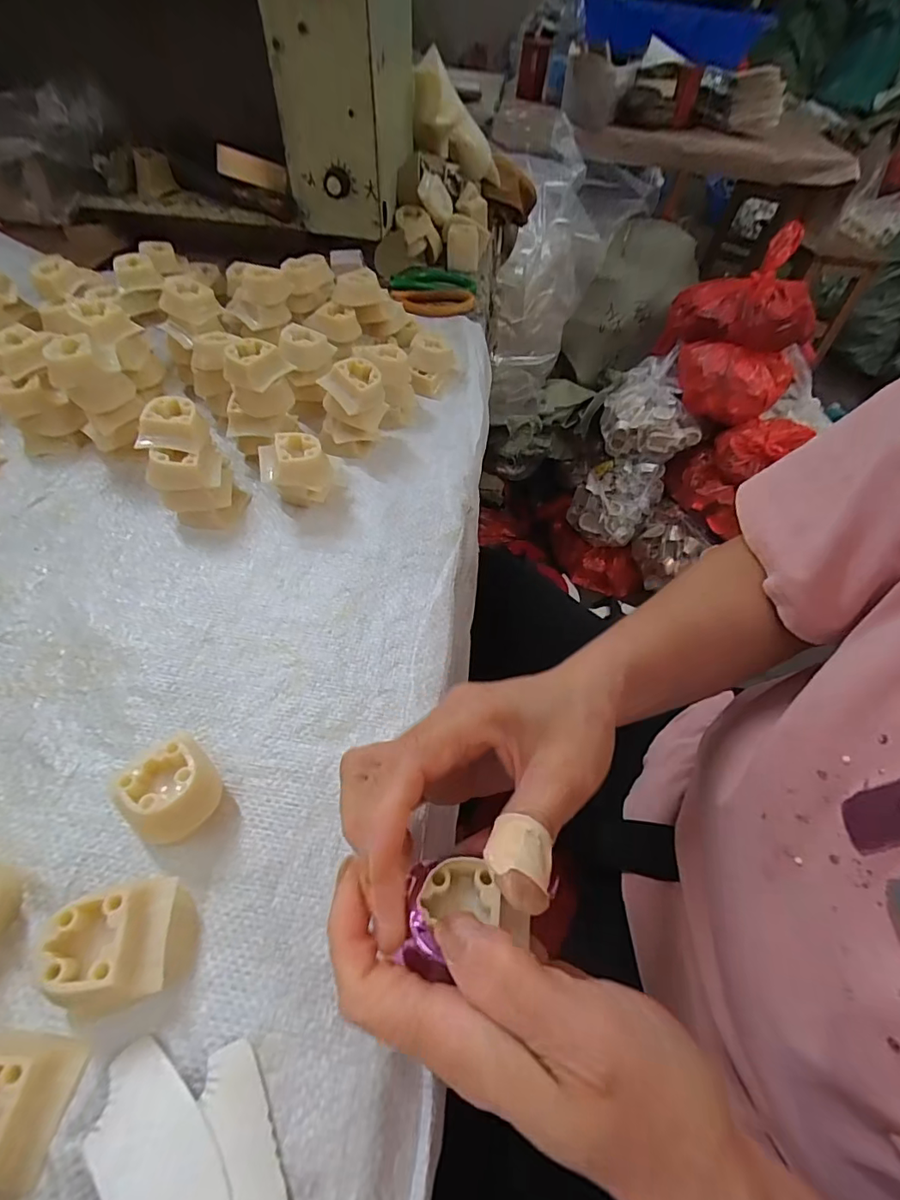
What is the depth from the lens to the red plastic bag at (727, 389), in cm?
104.5
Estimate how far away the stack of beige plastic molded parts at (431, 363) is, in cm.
45.6
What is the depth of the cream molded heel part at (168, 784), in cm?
22.7
